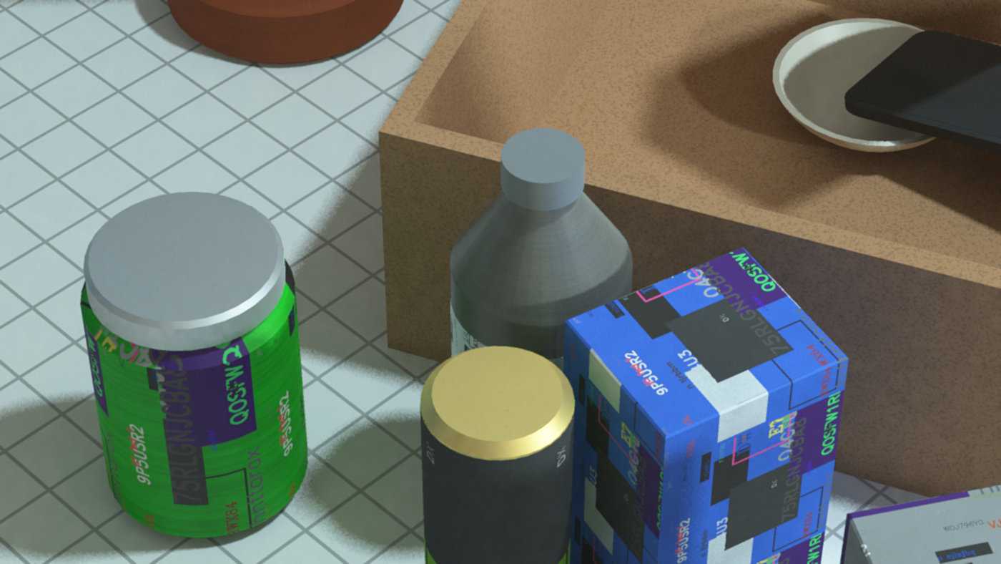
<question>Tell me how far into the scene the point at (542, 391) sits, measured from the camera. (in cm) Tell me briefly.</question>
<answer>About 87.7cm.</answer>
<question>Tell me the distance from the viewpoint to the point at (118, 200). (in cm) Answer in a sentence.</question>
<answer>The point at (118, 200) sits about 114.7cm away.</answer>
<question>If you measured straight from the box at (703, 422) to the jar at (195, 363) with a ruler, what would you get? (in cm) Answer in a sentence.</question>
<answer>My estimate is 19.2cm.</answer>
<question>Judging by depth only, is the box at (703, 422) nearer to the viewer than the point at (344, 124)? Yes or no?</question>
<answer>yes</answer>
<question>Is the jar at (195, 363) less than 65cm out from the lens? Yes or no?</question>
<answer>no</answer>
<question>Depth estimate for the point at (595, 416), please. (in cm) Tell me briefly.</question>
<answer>Somewhere near 91.1cm.</answer>
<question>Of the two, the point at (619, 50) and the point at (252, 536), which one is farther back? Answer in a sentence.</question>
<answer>It's the point at (619, 50).</answer>
